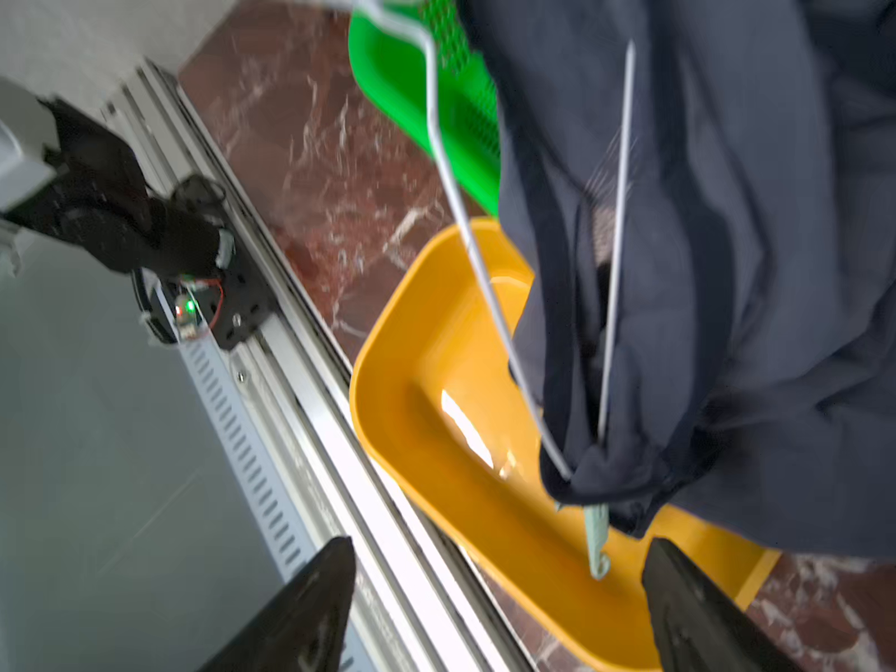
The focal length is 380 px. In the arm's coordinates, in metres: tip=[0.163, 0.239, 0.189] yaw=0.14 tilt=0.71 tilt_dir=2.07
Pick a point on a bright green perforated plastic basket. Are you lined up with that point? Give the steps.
Bright green perforated plastic basket: at (387, 61)
Spot straight below the gripper: (552, 491)
Gap right in the picture ~ -0.113 m
Gap up in the picture ~ 0.261 m
Picture right, in the arm's axes = (cos(yaw), sin(yaw)) = (cos(0.14), sin(0.14)) = (0.990, 0.140)
Picture up, in the arm's axes = (-sin(yaw), cos(yaw)) = (-0.140, 0.990)
Move = gap right * picture right + gap up * picture up = -0.113 * (0.990, 0.140) + 0.261 * (-0.140, 0.990) = (-0.148, 0.243) m
Goal = tip + move = (0.163, 0.239) + (-0.148, 0.243) = (0.015, 0.482) m
Distance to move = sqrt((-0.148)**2 + 0.243**2) = 0.285 m
Lined up (within 0.02 m)? 0.285 >= 0.02, so no
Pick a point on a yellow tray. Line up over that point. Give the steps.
Yellow tray: at (436, 395)
Spot straight below the gripper: (552, 491)
Gap right in the picture ~ -0.105 m
Gap up in the picture ~ 0.047 m
Picture right, in the arm's axes = (cos(yaw), sin(yaw)) = (cos(0.14), sin(0.14)) = (0.990, 0.140)
Picture up, in the arm's axes = (-sin(yaw), cos(yaw)) = (-0.140, 0.990)
Move = gap right * picture right + gap up * picture up = -0.105 * (0.990, 0.140) + 0.047 * (-0.140, 0.990) = (-0.111, 0.032) m
Goal = tip + move = (0.163, 0.239) + (-0.111, 0.032) = (0.052, 0.271) m
Distance to move = sqrt((-0.111)**2 + 0.032**2) = 0.116 m
Lined up already (within 0.02 m)? 0.116 >= 0.02, so no
